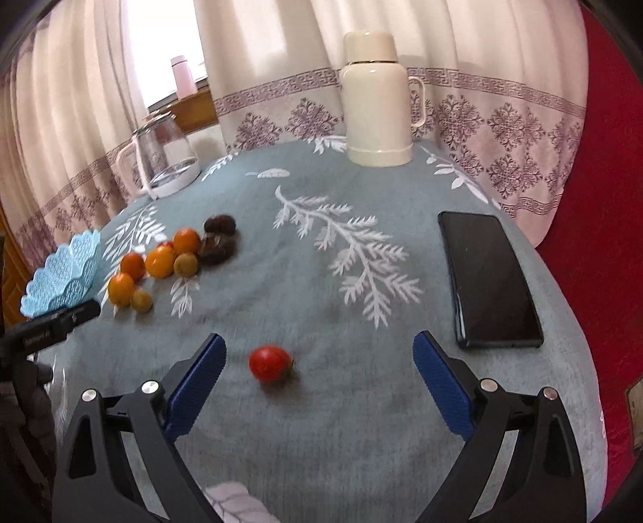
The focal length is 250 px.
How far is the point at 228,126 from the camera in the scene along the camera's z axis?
56.0cm

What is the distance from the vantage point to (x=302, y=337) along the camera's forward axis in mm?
175

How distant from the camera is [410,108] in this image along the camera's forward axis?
34.0 centimetres

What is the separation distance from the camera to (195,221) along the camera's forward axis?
0.344 metres

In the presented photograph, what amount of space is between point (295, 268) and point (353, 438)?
0.156 metres

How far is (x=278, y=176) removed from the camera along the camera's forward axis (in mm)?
399

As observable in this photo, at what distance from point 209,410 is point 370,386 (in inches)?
4.28

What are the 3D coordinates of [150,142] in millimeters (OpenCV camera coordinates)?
(-390, -284, 422)

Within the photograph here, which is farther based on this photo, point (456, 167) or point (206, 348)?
point (456, 167)

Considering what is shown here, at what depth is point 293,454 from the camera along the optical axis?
0.363 ft

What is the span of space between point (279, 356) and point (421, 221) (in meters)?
0.206

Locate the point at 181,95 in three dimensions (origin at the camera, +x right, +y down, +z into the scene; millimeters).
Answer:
(-431, -533, 548)

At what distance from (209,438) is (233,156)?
613 millimetres

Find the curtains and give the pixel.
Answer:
(261,48)

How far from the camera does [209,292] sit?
22.6 cm

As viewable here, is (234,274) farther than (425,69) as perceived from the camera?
No

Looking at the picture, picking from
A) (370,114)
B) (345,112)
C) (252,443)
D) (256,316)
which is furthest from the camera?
(345,112)

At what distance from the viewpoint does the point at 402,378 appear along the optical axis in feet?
0.452
